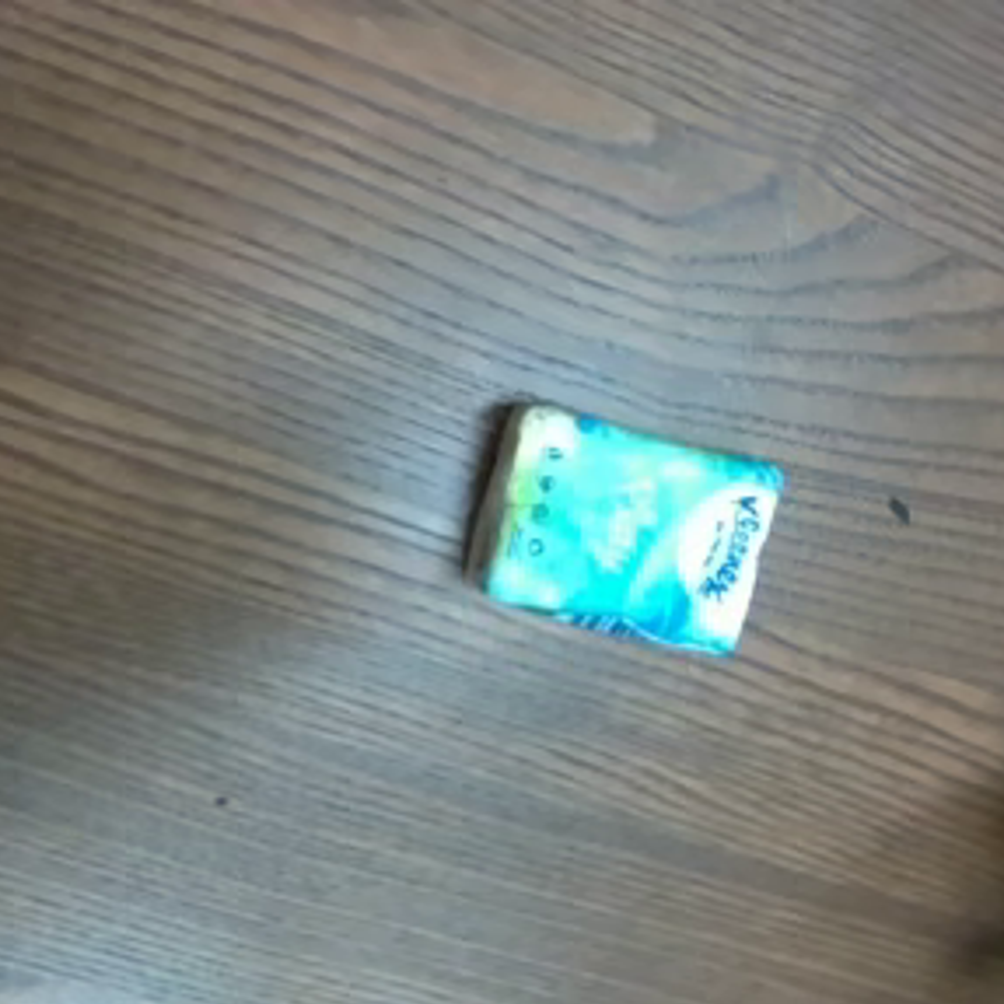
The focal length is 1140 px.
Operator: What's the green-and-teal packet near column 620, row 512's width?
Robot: It measures about 5.0 centimetres.
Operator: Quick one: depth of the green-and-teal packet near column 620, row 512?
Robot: Roughly 29.8 centimetres.
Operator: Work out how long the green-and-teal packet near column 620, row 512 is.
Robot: I make the green-and-teal packet near column 620, row 512 about 7.6 centimetres.
